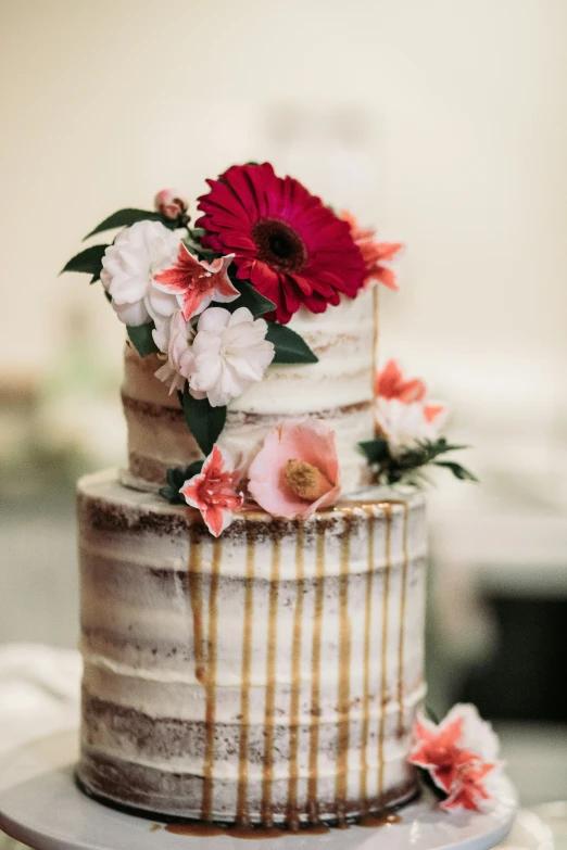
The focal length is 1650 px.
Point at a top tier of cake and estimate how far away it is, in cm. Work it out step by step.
Location: (265, 400)
Edges: (128, 441), (372, 367)
Size in pixels = sqrt((372 - 128)^2 + (441 - 367)^2) = 255 px
Physical size ≈ 14.7 cm
Distance from the camera = focal length * physical size / size in pixels = 1650 * 14.7 / 255 = 95.1 cm
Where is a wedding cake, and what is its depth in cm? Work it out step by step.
Location: (255, 517)
Edges: (250, 164), (255, 821)
Size in pixels = sqrt((255 - 250)^2 + (821 - 164)^2) = 657 px
Physical size ≈ 37.3 cm
Distance from the camera = focal length * physical size / size in pixels = 1650 * 37.3 / 657 = 93.7 cm
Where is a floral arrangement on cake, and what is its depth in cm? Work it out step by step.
Location: (249, 332)
Edges: (167, 189), (340, 489)
Size in pixels = sqrt((340 - 167)^2 + (489 - 189)^2) = 346 px
Physical size ≈ 19.2 cm
Distance from the camera = focal length * physical size / size in pixels = 1650 * 19.2 / 346 = 91.6 cm
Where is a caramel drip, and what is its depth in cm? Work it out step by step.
Location: (295, 685)
Edges: (291, 826), (300, 524)
Size in pixels = sqrt((300 - 291)^2 + (826 - 524)^2) = 302 px
Physical size ≈ 17.1 cm
Distance from the camera = focal length * physical size / size in pixels = 1650 * 17.1 / 302 = 93.4 cm
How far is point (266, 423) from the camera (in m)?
0.939
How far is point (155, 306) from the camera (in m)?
0.892
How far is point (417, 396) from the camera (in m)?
1.045
